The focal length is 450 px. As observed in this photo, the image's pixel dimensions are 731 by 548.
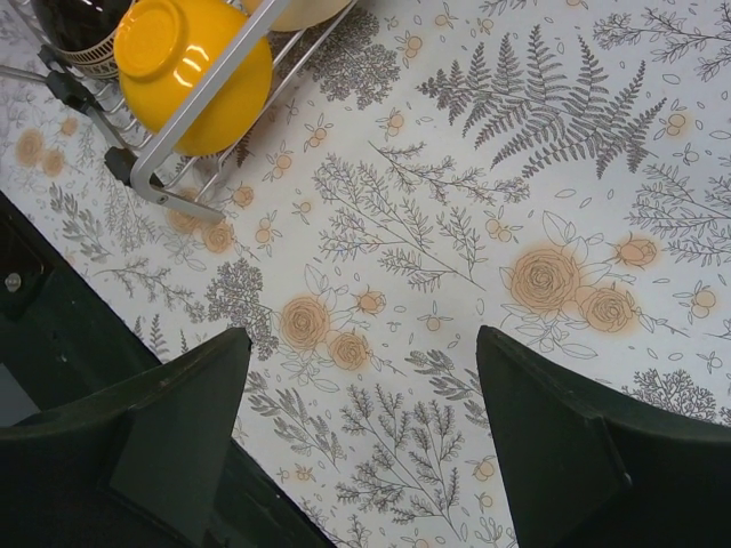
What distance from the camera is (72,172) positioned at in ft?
1.404

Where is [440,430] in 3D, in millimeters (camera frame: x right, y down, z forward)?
(50, 101, 299)

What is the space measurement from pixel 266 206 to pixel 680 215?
282mm

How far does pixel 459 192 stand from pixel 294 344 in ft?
0.537

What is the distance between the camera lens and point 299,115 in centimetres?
35.3

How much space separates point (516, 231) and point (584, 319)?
6.9 cm

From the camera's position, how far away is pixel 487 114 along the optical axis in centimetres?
30.7

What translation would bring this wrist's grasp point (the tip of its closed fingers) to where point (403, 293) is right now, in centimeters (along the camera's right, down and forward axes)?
(2.8, -0.9, 16.5)

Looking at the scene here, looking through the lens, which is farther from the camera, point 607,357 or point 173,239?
point 173,239

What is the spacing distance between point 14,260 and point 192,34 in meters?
0.318

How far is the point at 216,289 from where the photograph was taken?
36.4 centimetres

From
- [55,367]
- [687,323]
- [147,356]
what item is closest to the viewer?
[687,323]

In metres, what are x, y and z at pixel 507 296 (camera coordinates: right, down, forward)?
(0.092, 0.011, 0.293)

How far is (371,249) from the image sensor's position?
1.066 ft

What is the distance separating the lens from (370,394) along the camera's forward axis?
31.6cm

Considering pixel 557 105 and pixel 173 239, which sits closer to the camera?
pixel 557 105

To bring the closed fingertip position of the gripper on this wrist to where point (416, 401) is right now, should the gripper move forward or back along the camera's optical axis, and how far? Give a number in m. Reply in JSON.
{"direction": "forward", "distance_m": 0.156}

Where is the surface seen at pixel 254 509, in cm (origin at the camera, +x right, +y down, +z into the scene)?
(-8.5, 17.6, 33.9)

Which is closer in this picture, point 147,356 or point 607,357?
point 607,357

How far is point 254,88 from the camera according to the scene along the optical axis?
0.296 metres

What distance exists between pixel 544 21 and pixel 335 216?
0.641ft

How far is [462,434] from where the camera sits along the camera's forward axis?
294 mm

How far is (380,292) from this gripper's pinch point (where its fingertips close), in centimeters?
17.1

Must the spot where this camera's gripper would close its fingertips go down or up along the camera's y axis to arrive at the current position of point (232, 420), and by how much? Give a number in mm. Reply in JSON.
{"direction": "down", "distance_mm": 22}

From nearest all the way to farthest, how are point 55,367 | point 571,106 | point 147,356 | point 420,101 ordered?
point 571,106, point 420,101, point 147,356, point 55,367

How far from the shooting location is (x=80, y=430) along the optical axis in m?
0.064

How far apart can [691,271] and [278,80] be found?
322 mm
